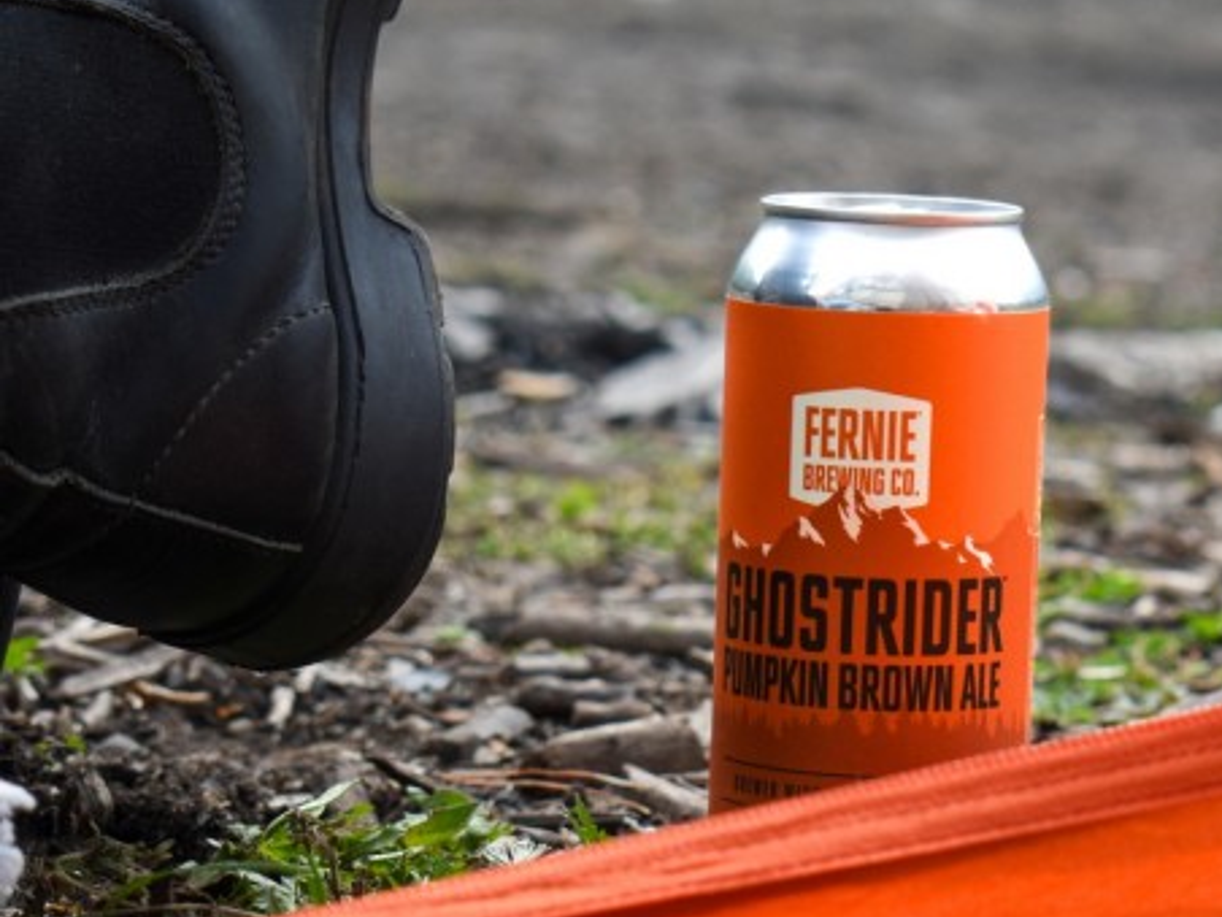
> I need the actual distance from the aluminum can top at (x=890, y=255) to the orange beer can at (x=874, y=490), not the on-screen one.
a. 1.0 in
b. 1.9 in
b.
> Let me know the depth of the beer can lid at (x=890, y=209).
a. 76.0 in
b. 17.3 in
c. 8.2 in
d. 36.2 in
d.
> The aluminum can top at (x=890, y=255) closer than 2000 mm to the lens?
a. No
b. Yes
b.
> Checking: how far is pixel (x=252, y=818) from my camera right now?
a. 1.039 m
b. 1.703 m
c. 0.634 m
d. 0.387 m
a.
